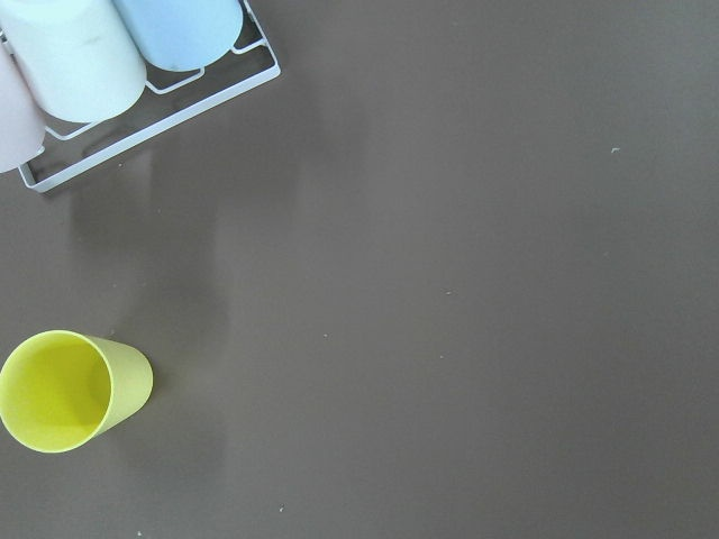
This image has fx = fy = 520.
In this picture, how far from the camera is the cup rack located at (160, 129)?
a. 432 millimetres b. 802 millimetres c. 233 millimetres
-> a. 432 millimetres
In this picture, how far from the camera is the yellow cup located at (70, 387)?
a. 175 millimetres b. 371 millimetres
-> b. 371 millimetres
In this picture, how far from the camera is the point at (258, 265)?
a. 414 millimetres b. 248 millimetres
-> a. 414 millimetres
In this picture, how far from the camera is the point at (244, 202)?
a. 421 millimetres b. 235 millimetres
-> a. 421 millimetres
